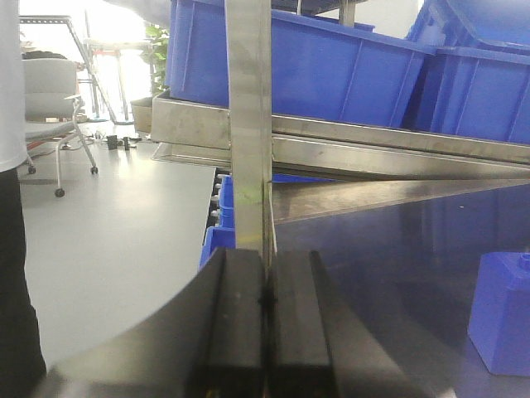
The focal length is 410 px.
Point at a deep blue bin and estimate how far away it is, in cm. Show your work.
Position in the image: (499, 322)
Opposite edges: (498, 253), (498, 374)
Span in the image = 374 - 253 = 121 px
Real span ~ 8.0 cm
Depth = focal length * real span / span in the image = 410 * 8.0 / 121 = 27.1 cm
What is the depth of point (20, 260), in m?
0.838
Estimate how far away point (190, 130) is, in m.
0.646
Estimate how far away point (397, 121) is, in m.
0.758
